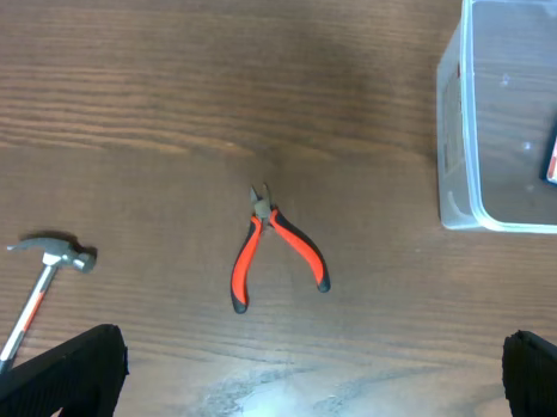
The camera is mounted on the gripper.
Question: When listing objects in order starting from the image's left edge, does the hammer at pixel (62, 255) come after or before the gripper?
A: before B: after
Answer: A

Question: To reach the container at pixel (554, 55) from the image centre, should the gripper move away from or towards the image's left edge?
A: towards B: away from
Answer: B

